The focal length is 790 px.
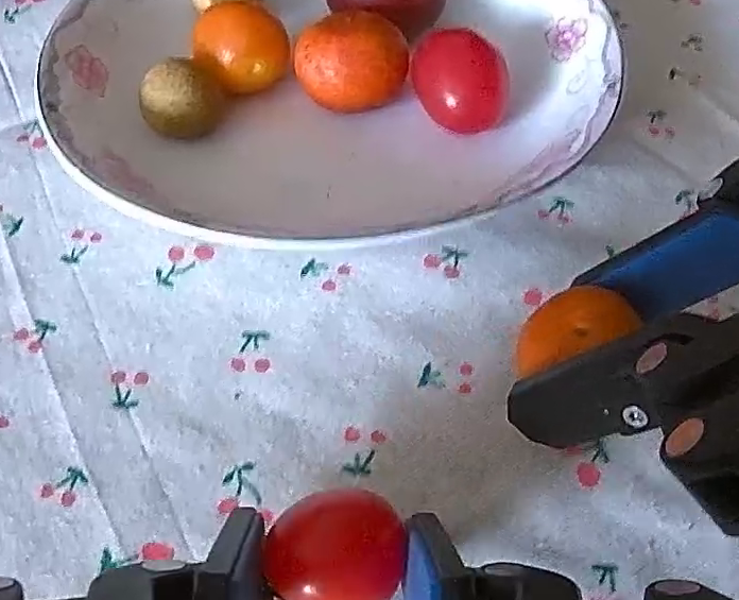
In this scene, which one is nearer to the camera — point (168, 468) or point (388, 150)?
point (168, 468)

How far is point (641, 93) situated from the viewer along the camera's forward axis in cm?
26.5

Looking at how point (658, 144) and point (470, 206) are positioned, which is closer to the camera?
point (470, 206)

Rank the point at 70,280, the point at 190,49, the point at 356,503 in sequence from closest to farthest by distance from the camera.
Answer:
the point at 356,503 < the point at 70,280 < the point at 190,49

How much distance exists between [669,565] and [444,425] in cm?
6.5

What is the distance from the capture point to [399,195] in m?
0.23

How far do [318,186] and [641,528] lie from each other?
12.9 centimetres

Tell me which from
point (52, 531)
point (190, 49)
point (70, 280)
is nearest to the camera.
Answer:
point (52, 531)

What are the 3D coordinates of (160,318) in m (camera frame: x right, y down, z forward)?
(-0.056, 0.005, 0.209)

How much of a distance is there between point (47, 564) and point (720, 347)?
5.88 inches

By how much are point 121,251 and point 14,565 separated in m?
0.10

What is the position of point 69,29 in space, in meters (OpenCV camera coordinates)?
(-0.099, -0.092, 0.240)

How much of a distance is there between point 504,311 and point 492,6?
0.13 m

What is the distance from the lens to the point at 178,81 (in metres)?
0.23

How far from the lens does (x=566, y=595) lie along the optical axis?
0.09 meters

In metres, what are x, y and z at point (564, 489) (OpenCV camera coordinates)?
(0.047, 0.045, 0.181)

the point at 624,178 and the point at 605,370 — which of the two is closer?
the point at 605,370

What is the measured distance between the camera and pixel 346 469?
185mm

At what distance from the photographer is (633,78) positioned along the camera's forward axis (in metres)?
0.27

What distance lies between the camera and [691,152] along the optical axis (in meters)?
0.25

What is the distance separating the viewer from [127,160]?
0.22 meters

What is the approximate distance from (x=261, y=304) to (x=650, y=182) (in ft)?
0.42

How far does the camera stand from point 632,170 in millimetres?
243
